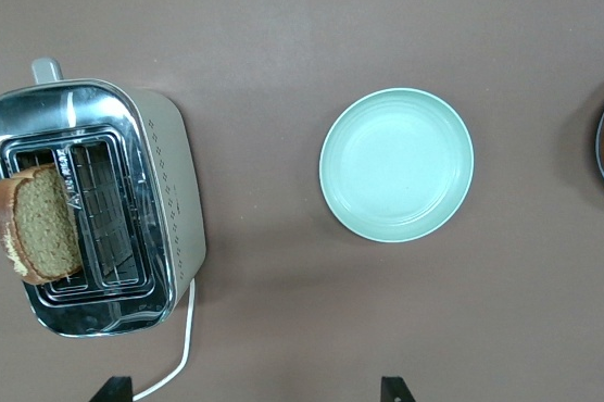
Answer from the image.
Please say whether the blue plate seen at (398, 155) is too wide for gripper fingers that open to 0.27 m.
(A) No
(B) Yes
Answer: A
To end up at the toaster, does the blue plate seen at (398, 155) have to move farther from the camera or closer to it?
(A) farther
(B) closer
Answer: B
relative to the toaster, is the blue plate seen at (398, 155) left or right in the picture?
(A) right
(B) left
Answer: A
